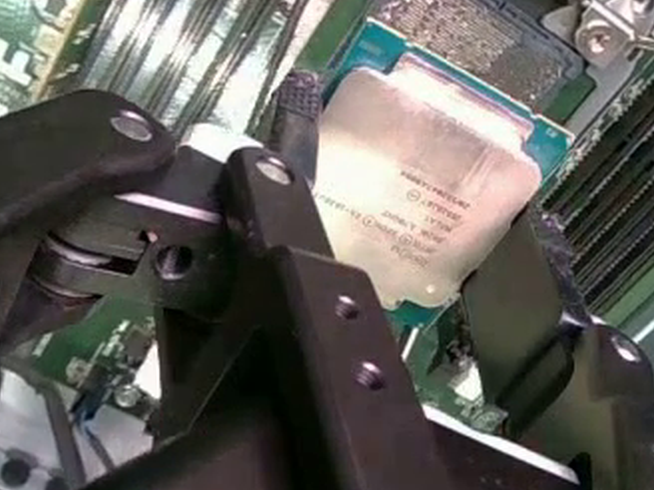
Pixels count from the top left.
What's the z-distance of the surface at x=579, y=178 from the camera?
206 mm
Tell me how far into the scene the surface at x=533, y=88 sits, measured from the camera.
193 mm
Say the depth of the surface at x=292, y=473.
72 mm
